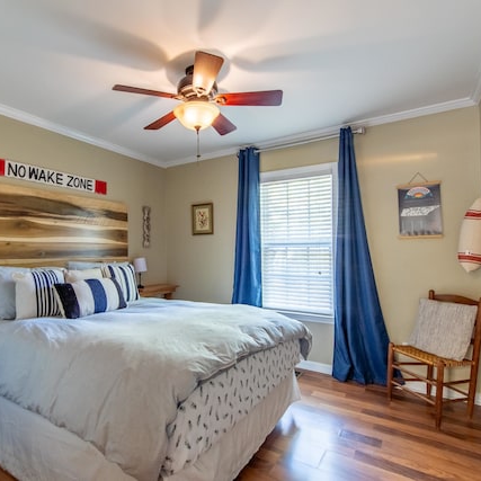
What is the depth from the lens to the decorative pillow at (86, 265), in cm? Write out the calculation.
Edges: (66, 265), (101, 266)
Real size parallel to the image plane ≈ 34.7 cm
Size in pixels = √((101 - 66)² + (266 - 265)²) = 35 px
Focal length ≈ 330 px
Distance from the camera = focal length × real size / size in pixels = 330 × 34.7 / 35 = 327.2 cm
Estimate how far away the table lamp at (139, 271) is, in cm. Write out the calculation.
Edges: (136, 257), (142, 288)
Real size parallel to the image plane ≈ 38.0 cm
Size in pixels = √((142 - 136)² + (288 - 257)²) = 32 px
Distance from the camera = focal length × real size / size in pixels = 330 × 38.0 / 32 = 391.9 cm
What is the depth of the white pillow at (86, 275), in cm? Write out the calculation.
Edges: (64, 276), (101, 271)
Real size parallel to the image plane ≈ 33.1 cm
Size in pixels = √((101 - 64)² + (276 - 271)²) = 37 px
Distance from the camera = focal length × real size / size in pixels = 330 × 33.1 / 37 = 295.2 cm
